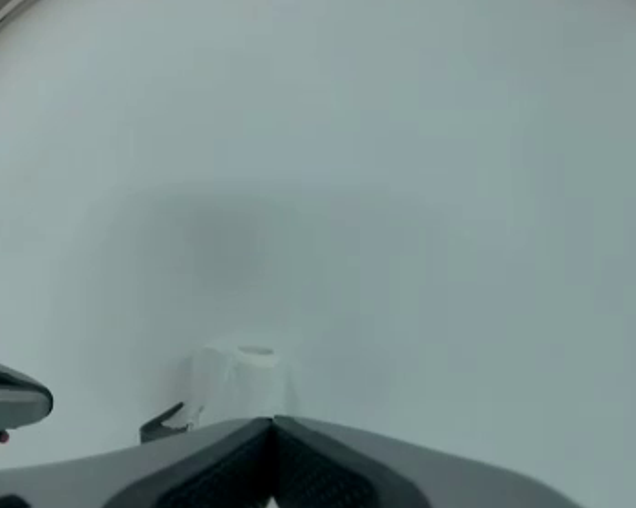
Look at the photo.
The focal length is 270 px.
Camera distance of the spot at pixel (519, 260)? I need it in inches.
Approx. 11.3 in.
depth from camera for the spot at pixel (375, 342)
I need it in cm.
Approx. 28.2 cm.
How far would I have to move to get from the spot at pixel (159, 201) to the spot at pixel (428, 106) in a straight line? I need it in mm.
Approx. 369 mm.
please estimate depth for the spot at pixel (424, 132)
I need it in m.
Approx. 0.323 m.
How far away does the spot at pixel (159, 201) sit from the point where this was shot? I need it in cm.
Approx. 33.1 cm.
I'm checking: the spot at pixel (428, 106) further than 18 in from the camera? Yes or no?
No.
